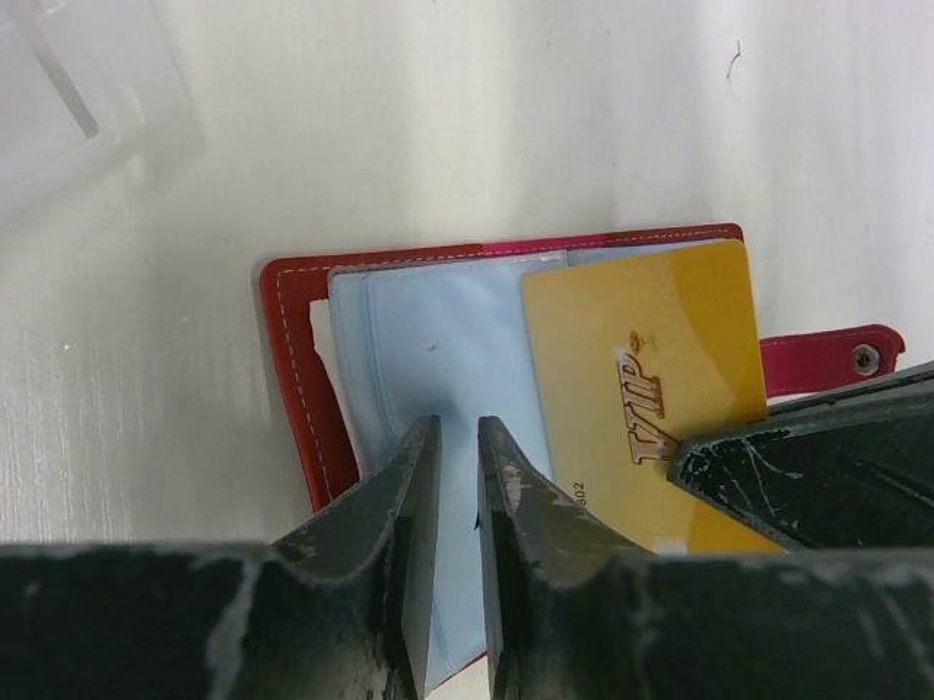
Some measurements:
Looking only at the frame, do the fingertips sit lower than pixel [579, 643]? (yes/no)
No.
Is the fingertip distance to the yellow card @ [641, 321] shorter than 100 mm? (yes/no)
Yes.
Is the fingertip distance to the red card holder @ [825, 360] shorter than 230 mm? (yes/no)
Yes.
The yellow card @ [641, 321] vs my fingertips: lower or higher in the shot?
Higher.
